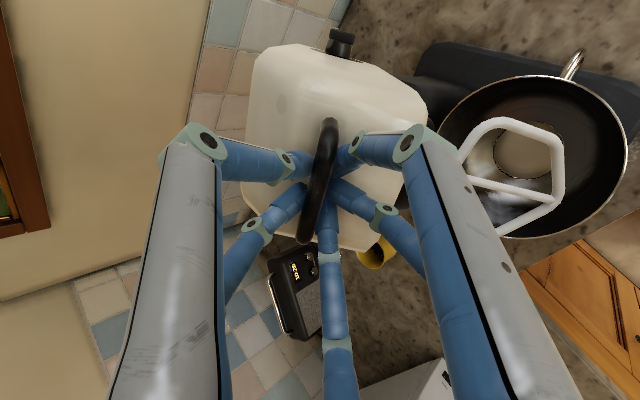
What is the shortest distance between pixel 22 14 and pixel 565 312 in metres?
1.098

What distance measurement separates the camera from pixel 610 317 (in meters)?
0.775

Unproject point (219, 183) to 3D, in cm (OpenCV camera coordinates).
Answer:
(-2.6, -0.4, 7.3)

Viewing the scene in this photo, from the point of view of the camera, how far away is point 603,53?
1.347 ft

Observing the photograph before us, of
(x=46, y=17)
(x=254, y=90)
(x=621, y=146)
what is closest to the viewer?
(x=254, y=90)

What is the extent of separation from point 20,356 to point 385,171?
0.946 meters

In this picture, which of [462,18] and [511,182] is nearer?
[511,182]

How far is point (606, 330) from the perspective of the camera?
71.5cm

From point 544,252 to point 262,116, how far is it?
0.565 meters

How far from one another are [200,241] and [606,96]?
55.9 cm

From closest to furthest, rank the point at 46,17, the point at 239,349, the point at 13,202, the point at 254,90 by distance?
the point at 254,90
the point at 46,17
the point at 13,202
the point at 239,349

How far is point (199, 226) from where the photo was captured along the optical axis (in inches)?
2.25

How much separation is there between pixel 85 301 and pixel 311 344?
0.677m

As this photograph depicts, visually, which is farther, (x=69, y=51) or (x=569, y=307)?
(x=569, y=307)

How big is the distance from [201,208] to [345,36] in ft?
1.122

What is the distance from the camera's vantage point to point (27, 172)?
47.5cm

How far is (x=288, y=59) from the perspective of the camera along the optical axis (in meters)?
0.184

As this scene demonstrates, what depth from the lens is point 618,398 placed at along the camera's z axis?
1.610 feet

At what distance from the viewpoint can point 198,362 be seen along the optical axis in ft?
0.131

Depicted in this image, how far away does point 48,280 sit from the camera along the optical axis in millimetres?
743

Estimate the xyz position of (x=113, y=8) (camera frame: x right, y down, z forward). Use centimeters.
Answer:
(-29.2, -27.1, 40.4)

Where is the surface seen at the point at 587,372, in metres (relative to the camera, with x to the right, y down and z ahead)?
(0.479, 0.309, 0.511)

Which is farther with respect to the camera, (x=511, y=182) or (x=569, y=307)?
(x=569, y=307)
